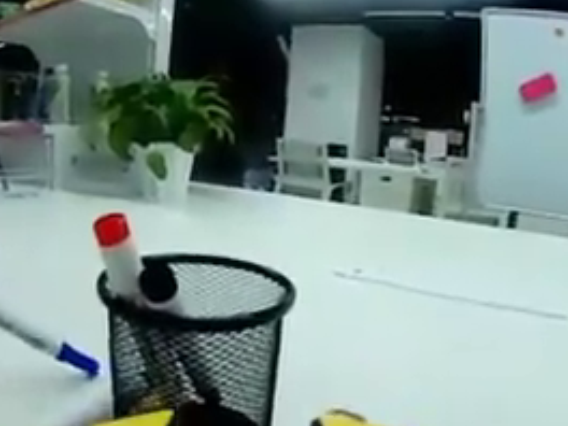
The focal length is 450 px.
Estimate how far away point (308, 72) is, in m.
5.947
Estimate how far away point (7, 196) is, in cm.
95.0
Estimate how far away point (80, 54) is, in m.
1.481
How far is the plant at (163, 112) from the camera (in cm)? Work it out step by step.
Physical span ≈ 16.1 cm
Edge pixels: (160, 75), (167, 144)
Span in the image = sqrt((167 - 160)^2 + (144 - 75)^2) = 69 px
Distance = focal length * physical span / span in the image = 450 * 16.1 / 69 = 105.0 cm
